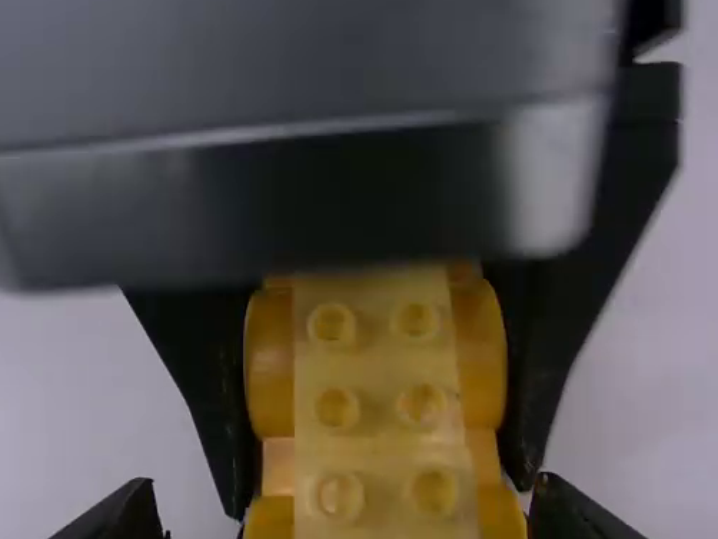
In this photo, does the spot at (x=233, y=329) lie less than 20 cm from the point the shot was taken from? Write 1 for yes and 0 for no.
1
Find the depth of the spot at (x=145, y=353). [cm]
approx. 15.1 cm
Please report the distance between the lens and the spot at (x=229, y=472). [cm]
approx. 11.6 cm
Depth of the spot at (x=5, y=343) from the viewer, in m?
approx. 0.154 m
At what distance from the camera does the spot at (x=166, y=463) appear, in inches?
approx. 5.5 in
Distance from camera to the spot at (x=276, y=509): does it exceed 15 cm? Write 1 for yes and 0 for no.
0
